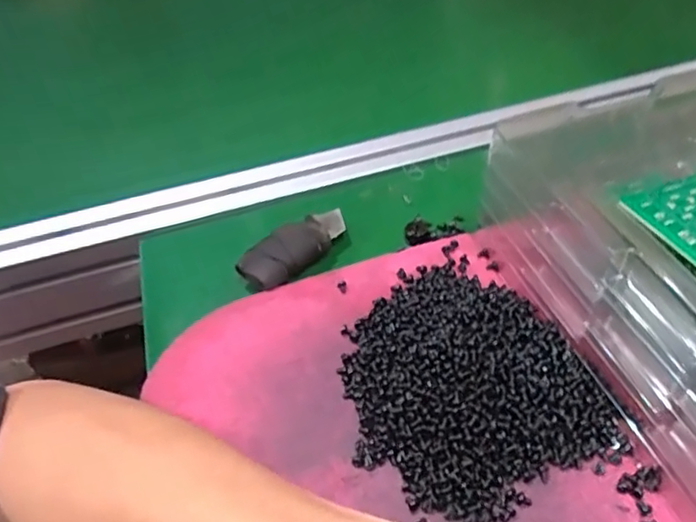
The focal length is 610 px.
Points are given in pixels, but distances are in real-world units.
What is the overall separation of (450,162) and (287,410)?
21.7 cm

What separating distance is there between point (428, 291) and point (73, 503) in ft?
0.612

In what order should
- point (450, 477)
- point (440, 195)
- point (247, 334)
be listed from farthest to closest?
point (440, 195)
point (247, 334)
point (450, 477)

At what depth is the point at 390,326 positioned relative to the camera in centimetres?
31.2

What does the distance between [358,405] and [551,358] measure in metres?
0.093

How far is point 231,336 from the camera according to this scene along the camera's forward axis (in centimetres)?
33.0

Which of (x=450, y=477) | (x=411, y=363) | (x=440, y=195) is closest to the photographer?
(x=450, y=477)

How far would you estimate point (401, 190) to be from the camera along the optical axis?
41.3 centimetres

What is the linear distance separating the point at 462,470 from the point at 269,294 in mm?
149

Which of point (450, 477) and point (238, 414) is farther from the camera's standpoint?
point (238, 414)

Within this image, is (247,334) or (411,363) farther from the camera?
(247,334)

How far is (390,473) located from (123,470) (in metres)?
0.109

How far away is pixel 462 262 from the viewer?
347mm

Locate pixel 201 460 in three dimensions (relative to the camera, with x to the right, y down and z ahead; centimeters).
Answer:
(-5.0, 6.9, 21.5)

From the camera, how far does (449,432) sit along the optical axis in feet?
0.865

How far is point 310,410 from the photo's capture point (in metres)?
0.291

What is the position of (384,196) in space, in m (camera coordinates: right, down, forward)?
(0.025, -0.044, 0.412)

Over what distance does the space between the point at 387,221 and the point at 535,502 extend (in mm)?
209

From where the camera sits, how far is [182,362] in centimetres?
32.4

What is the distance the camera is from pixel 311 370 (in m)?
0.305

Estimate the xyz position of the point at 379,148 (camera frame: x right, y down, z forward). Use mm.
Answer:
(24, -84, 455)

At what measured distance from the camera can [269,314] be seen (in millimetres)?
337

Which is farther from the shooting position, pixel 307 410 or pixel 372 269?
pixel 372 269
